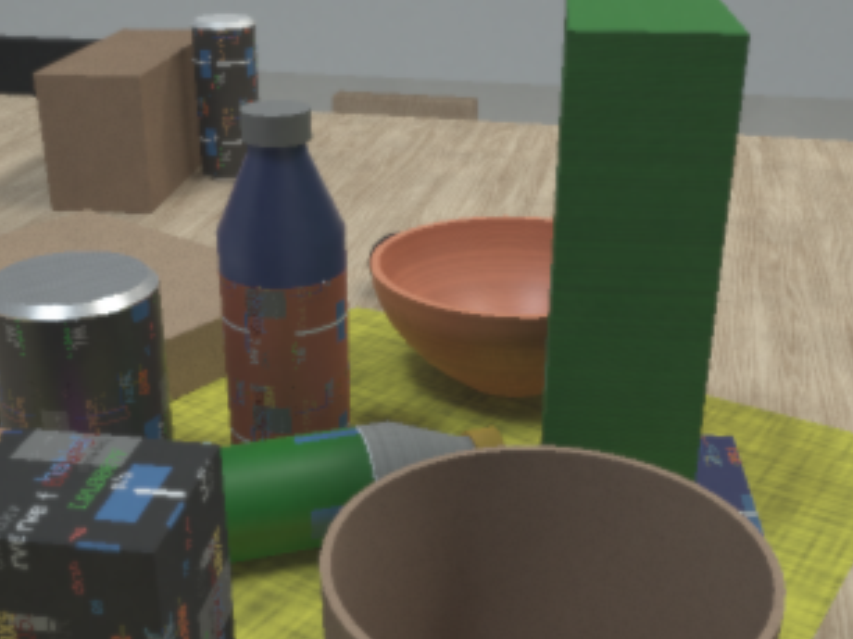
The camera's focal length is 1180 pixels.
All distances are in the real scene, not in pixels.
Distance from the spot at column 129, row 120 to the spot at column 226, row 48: 4.5 inches
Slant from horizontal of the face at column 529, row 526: 89°
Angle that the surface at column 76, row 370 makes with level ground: 90°
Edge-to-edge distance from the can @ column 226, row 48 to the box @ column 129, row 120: 0.4 inches
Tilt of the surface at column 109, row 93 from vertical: 0°
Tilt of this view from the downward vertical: 67°
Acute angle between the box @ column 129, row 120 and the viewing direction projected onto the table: 5°
